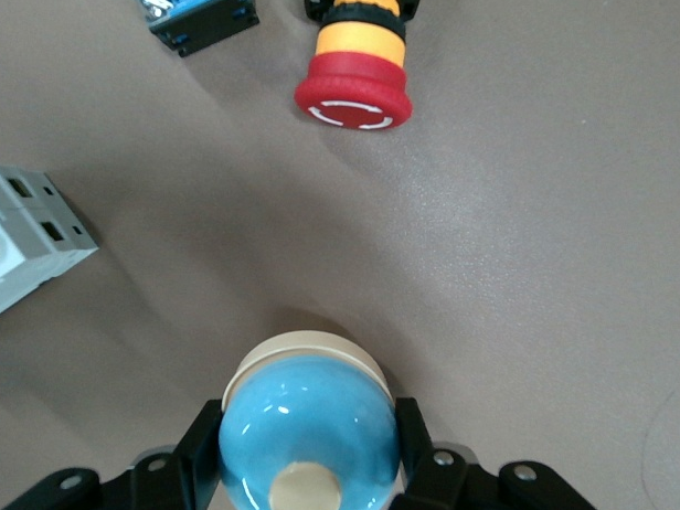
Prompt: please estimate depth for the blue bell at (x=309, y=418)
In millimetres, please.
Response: 119

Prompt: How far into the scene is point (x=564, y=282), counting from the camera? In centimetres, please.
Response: 16.6

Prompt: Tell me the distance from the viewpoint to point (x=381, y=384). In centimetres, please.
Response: 14.1

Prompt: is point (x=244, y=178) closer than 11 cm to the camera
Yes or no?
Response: No

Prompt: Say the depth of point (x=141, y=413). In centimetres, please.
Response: 17.3

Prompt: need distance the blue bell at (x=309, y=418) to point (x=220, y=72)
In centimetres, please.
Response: 12.4

